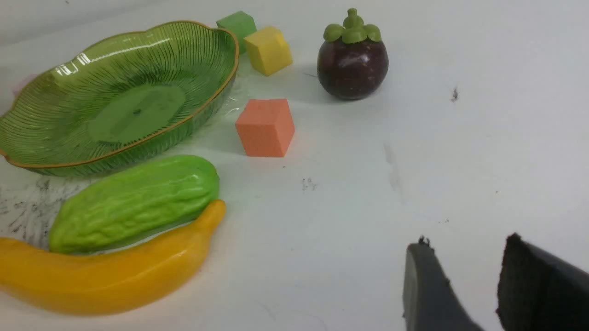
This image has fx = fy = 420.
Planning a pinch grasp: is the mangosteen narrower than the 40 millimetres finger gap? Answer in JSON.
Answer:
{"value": false}
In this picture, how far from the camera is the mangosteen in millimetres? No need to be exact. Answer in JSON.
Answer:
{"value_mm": 353}
